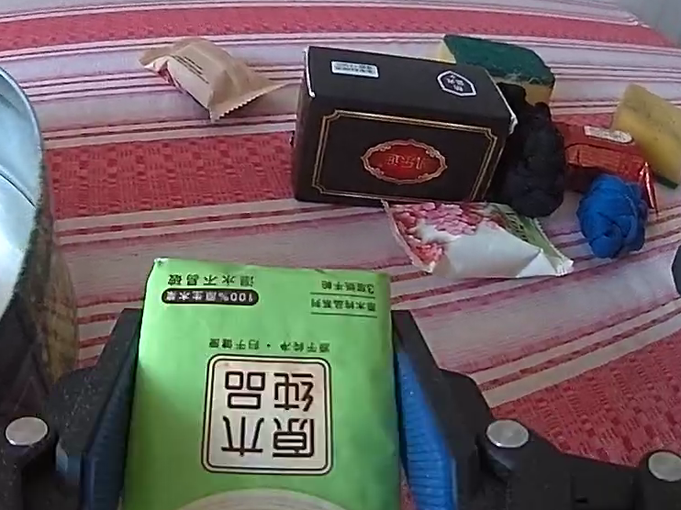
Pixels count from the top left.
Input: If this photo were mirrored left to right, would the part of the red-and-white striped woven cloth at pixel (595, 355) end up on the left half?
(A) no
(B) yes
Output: B
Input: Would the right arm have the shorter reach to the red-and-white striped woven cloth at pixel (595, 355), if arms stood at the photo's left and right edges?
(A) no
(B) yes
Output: B
